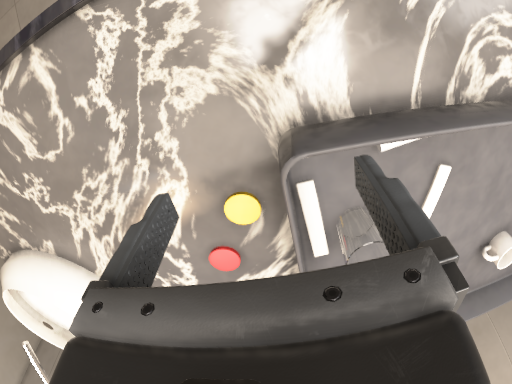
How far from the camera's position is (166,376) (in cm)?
4.7

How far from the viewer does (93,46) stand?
0.279 metres

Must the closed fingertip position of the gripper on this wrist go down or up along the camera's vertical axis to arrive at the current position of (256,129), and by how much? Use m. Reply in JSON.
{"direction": "up", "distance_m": 0.080}

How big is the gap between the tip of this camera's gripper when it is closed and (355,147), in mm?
148

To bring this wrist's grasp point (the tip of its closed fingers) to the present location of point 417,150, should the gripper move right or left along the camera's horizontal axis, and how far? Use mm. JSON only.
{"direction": "right", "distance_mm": 232}

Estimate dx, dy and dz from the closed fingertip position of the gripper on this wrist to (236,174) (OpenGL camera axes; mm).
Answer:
(-30, 23, -224)

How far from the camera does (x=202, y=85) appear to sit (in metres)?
0.313

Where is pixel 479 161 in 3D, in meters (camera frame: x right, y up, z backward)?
(0.376, 0.051, -0.336)

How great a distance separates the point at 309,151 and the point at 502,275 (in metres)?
0.743

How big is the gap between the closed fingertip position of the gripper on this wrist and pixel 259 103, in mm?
202

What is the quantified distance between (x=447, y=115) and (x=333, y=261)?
30.7 centimetres

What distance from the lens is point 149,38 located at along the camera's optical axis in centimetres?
27.9

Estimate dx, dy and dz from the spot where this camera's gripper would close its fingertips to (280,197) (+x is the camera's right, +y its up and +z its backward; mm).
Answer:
(34, -10, -242)

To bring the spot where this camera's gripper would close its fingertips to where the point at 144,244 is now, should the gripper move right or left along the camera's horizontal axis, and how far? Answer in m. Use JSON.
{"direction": "left", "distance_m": 0.057}

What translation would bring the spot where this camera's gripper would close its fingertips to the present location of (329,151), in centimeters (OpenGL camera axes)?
(7.1, 3.9, -10.5)

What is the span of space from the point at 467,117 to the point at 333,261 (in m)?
0.323

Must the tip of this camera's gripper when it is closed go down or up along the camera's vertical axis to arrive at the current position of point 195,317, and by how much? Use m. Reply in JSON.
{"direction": "down", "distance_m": 0.034}

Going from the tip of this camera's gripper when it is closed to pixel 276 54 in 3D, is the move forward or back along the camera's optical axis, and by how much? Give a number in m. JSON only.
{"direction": "forward", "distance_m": 0.136}

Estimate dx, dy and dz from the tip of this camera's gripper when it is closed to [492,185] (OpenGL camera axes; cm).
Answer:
(43.6, 1.0, -20.3)

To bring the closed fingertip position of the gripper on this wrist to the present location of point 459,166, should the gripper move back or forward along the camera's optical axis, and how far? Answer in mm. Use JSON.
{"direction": "forward", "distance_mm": 189}
